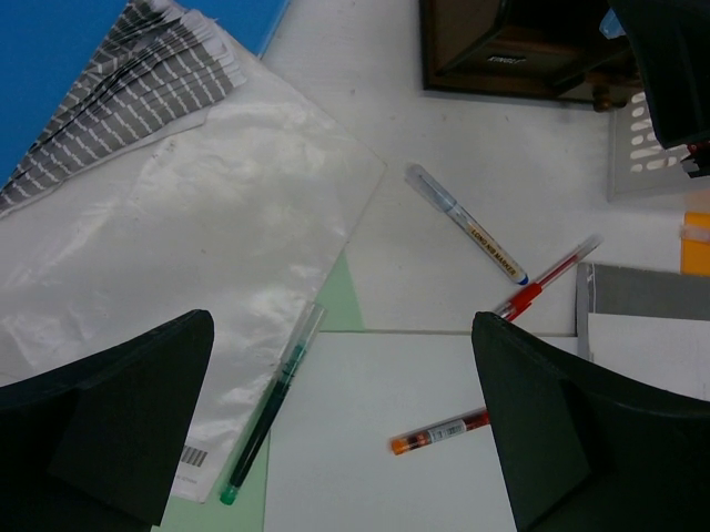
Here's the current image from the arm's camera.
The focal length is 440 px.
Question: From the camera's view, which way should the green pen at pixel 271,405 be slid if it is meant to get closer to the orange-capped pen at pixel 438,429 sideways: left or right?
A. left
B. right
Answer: B. right

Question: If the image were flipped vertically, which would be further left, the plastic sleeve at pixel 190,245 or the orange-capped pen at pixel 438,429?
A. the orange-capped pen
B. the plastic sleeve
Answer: B. the plastic sleeve

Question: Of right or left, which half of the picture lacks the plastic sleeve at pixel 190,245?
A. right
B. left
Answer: A. right

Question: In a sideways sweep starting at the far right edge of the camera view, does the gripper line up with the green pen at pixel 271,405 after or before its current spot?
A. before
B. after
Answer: B. after

